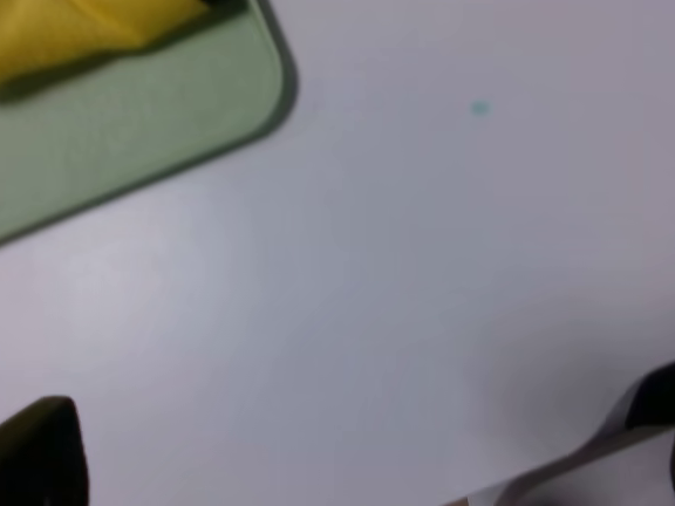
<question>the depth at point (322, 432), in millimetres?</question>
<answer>Approximately 379 mm.</answer>
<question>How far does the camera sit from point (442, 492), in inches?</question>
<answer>I'd say 14.7 in.</answer>
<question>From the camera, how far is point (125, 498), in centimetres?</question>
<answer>38.8 cm from the camera.</answer>
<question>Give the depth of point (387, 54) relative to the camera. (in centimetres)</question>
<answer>The depth is 38.3 cm.</answer>
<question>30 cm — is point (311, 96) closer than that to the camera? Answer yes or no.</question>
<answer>No.</answer>
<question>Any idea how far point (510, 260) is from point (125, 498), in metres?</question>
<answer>~0.242 m</answer>
